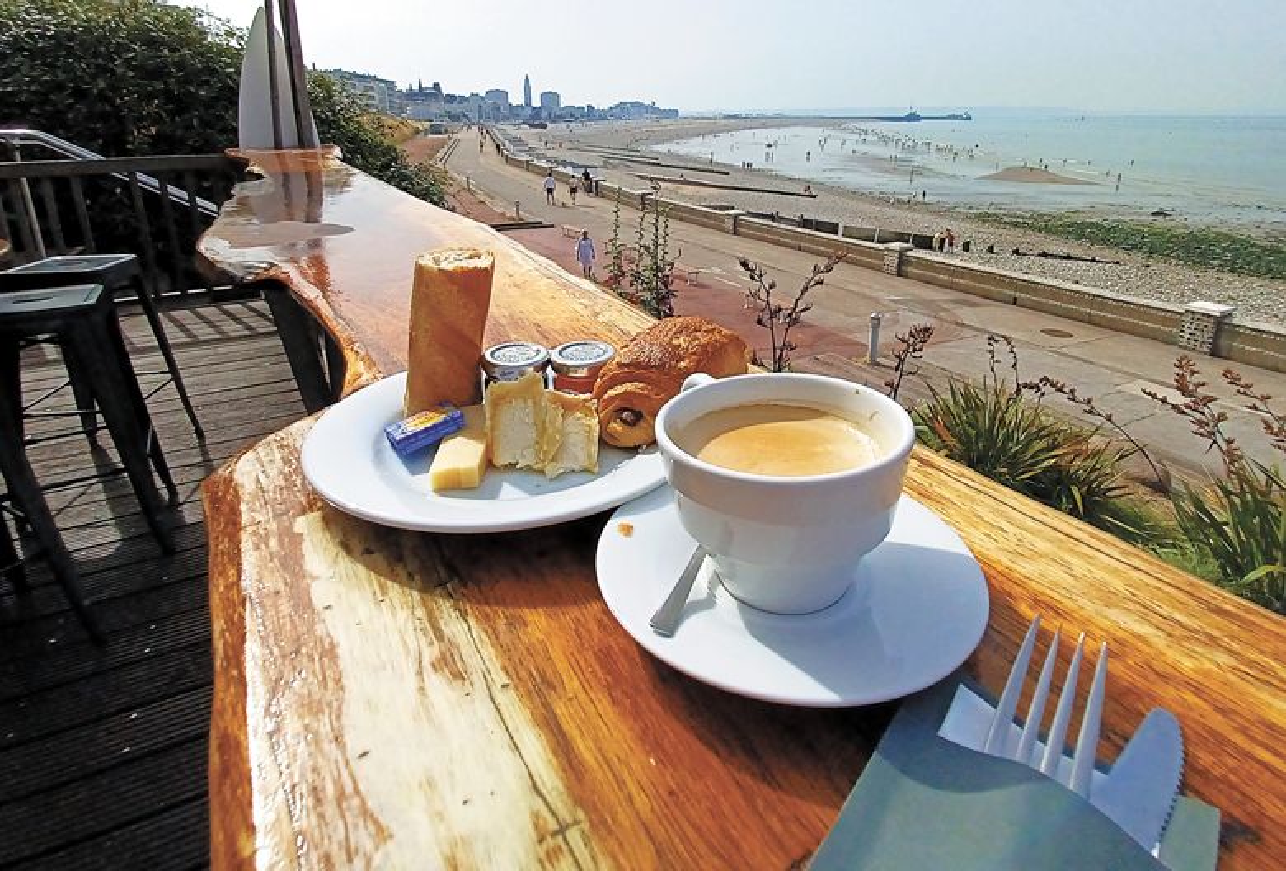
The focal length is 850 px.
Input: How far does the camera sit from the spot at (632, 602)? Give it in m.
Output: 0.343 m
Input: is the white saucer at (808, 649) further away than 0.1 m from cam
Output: Yes
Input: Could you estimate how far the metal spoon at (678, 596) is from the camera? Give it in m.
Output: 0.340 m
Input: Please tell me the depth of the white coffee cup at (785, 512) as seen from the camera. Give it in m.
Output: 0.310 m
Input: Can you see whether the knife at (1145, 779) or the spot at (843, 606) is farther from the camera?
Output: The spot at (843, 606)
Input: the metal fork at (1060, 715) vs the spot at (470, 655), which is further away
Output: The spot at (470, 655)
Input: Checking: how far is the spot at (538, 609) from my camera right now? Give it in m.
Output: 0.370 m
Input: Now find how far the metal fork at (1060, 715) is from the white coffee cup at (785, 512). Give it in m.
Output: 0.113 m
